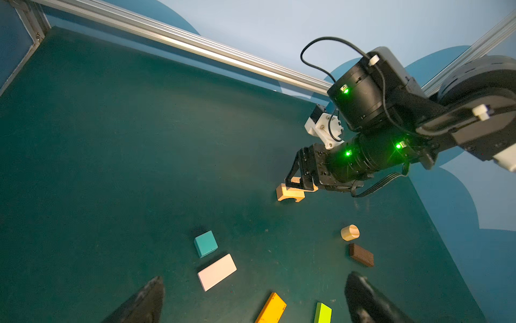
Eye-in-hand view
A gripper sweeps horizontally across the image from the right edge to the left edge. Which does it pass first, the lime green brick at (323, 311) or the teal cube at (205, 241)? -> The lime green brick
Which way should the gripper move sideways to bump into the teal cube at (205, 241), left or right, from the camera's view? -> Left
